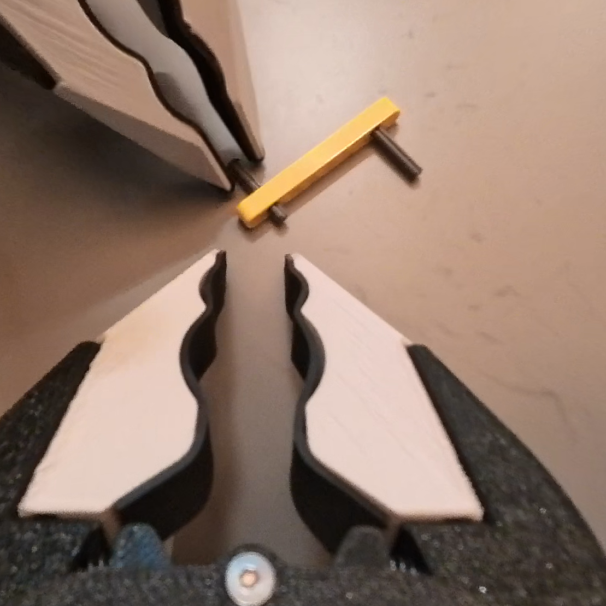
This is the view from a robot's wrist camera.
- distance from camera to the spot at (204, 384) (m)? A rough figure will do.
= 0.15
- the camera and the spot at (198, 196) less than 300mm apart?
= Yes.
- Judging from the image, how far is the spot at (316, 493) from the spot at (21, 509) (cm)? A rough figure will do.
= 5
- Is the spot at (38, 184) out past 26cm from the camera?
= No.
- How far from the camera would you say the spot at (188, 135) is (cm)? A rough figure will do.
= 14
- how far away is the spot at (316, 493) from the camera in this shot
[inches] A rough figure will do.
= 3
